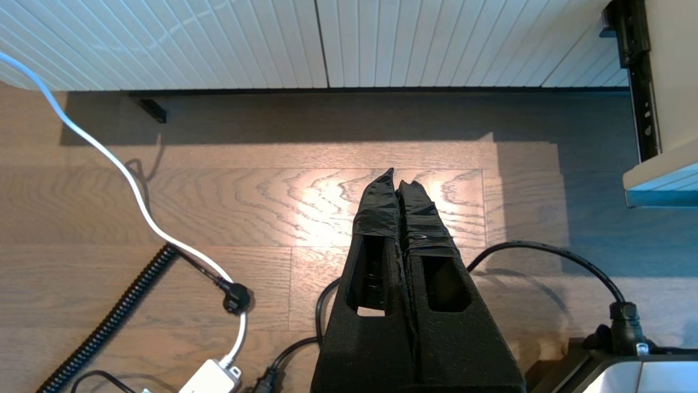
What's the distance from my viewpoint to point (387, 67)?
roughly 528 millimeters
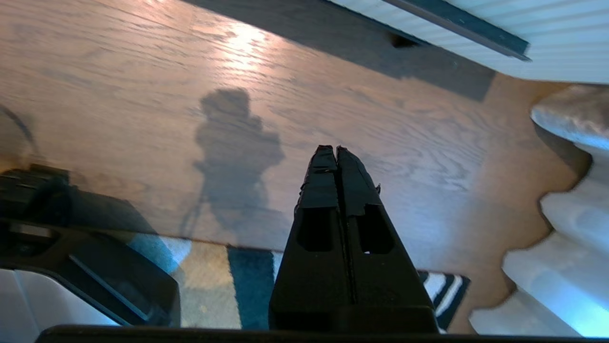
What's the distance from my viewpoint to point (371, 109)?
roughly 563 millimeters
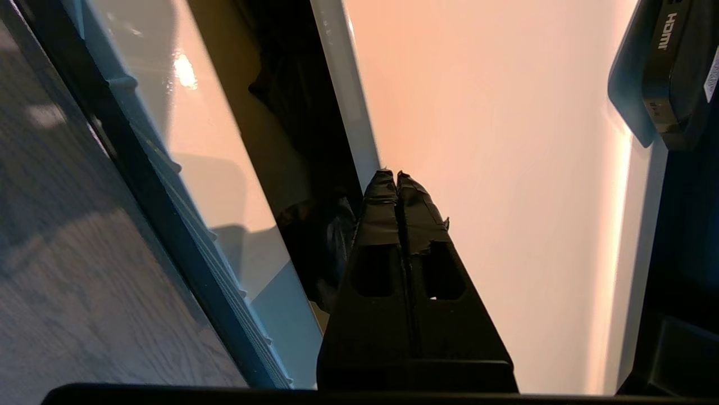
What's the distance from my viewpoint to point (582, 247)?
roughly 265 millimeters
